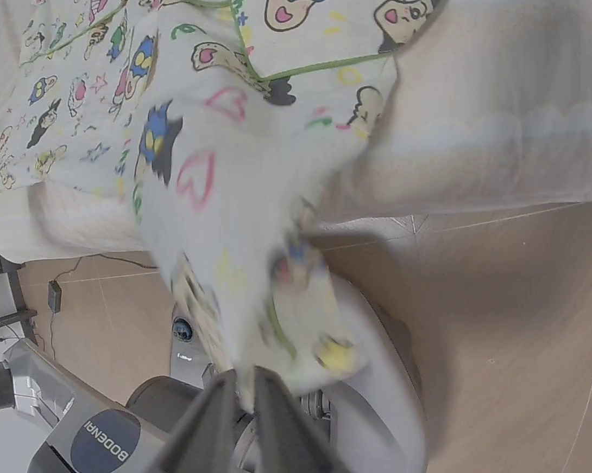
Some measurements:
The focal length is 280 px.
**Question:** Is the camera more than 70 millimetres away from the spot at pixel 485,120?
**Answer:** Yes

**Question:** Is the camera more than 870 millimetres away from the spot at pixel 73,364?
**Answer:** Yes

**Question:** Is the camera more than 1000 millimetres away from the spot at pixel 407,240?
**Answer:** No

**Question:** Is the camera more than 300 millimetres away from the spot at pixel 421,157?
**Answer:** No

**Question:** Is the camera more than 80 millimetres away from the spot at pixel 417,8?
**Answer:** Yes

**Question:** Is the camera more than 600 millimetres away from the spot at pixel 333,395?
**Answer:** No

